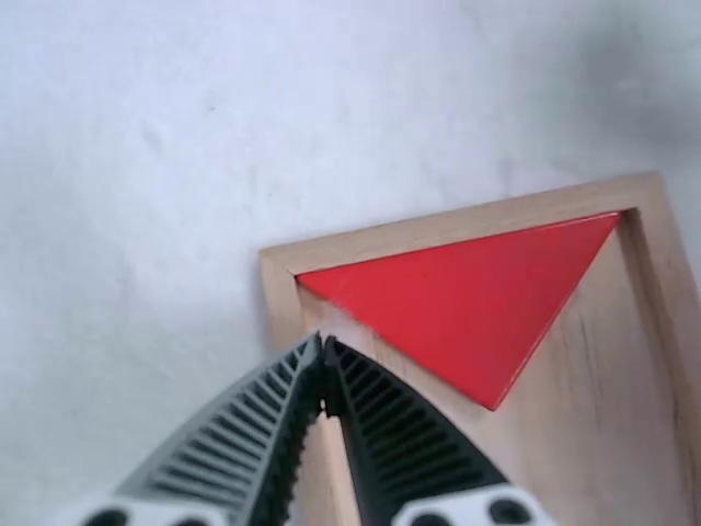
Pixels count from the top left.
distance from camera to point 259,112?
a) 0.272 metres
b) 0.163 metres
b)
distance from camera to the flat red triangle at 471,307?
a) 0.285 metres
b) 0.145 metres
b)
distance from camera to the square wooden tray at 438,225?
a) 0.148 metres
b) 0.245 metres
a)
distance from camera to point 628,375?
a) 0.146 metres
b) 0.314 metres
a)
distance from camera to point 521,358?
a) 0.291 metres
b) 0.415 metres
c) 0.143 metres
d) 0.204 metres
c)
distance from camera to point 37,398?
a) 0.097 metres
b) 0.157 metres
b)
